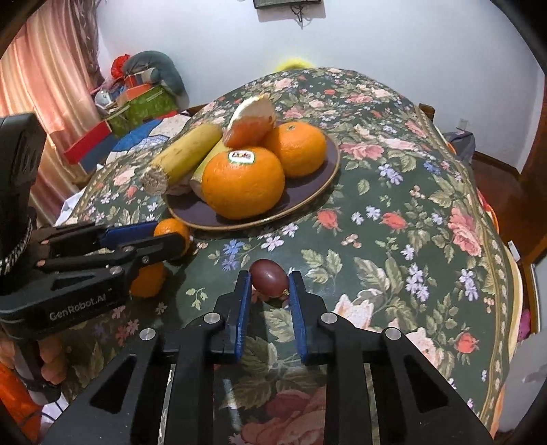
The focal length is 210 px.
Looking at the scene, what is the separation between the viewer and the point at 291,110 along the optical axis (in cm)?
40.1

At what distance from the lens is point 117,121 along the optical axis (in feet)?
3.849

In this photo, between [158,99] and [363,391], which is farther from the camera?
[158,99]

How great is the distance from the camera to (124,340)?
0.116 meters

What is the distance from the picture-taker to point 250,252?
6.13 inches

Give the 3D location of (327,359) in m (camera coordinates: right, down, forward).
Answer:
(0.022, 0.048, 0.063)

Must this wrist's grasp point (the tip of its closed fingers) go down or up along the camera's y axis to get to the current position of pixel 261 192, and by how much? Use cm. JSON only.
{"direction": "up", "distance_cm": 6.1}

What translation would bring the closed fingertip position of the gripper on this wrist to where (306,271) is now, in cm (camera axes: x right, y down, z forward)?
(2.5, -0.7, 0.9)

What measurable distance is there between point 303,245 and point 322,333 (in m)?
0.084

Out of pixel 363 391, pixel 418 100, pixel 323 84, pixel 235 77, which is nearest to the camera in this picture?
pixel 363 391

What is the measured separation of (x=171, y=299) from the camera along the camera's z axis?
0.140m

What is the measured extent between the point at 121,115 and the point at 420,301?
1.805 metres

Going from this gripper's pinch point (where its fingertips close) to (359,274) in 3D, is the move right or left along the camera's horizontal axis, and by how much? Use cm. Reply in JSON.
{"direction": "right", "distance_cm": 6.1}

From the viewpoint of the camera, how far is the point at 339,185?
0.611 feet

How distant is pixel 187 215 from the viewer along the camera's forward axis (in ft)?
0.626

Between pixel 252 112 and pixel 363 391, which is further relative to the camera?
pixel 252 112

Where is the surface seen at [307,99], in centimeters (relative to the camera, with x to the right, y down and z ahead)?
(9.4, -29.3, 41.7)

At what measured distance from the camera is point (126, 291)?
0.081m

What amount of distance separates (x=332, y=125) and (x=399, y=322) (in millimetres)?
292

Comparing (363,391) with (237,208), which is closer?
(363,391)

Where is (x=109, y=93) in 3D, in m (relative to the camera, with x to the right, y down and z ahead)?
(-1.328, -1.126, 1.142)

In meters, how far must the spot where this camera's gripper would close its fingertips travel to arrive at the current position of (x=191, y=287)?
0.059

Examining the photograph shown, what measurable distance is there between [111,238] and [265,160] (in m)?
0.135

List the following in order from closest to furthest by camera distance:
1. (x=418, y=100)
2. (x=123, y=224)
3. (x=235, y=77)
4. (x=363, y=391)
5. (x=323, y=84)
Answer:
1. (x=363, y=391)
2. (x=123, y=224)
3. (x=323, y=84)
4. (x=418, y=100)
5. (x=235, y=77)

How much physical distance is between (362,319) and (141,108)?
5.459ft

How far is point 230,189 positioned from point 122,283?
92mm

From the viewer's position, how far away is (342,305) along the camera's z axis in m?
0.119
